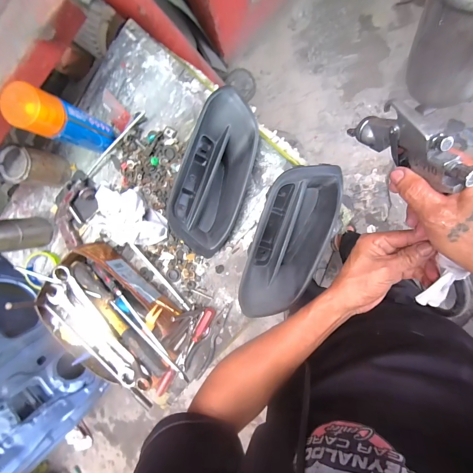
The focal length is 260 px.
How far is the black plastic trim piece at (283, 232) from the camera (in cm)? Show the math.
Edge pixels: (316, 165), (266, 316)
True span across the view ≈ 30.0 cm
Span in pixels = √((316 - 266)² + (316 - 165)²) = 159 px
Depth = focal length · true span / span in pixels = 260 · 30.0 / 159 = 49.1 cm
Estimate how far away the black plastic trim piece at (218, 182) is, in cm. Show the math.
Edge pixels: (240, 97), (190, 248)
True span across the view ≈ 30.9 cm
Span in pixels = √((240 - 190)² + (248 - 97)²) = 159 px
Depth = focal length · true span / span in pixels = 260 · 30.9 / 159 = 50.5 cm
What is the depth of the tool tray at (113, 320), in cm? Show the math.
Edge pixels: (58, 266), (186, 382)
True span across the view ≈ 36.1 cm
Span in pixels = √((186 - 58)² + (382 - 266)²) = 173 px
Depth = focal length · true span / span in pixels = 260 · 36.1 / 173 = 54.3 cm
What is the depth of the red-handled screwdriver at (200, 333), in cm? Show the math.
Edge pixels: (207, 307), (187, 356)
True span across the view ≈ 11.8 cm
Span in pixels = √((207 - 187)² + (356 - 307)²) = 53 px
Depth = focal length · true span / span in pixels = 260 · 11.8 / 53 = 57.9 cm
